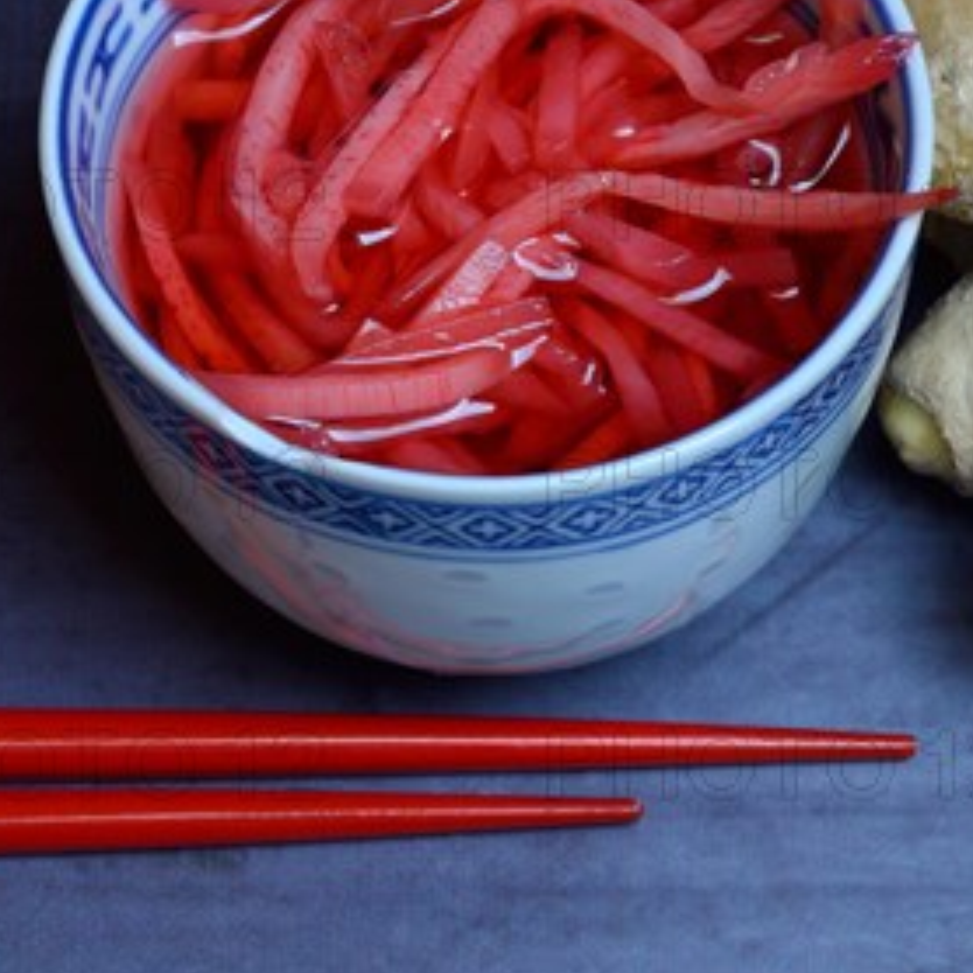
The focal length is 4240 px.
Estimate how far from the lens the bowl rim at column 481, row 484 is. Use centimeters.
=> The bowl rim at column 481, row 484 sits about 42.7 centimeters away.
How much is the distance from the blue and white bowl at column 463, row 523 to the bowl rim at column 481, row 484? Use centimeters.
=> Roughly 0.9 centimeters.
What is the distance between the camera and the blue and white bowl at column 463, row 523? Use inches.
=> The depth is 17.1 inches.
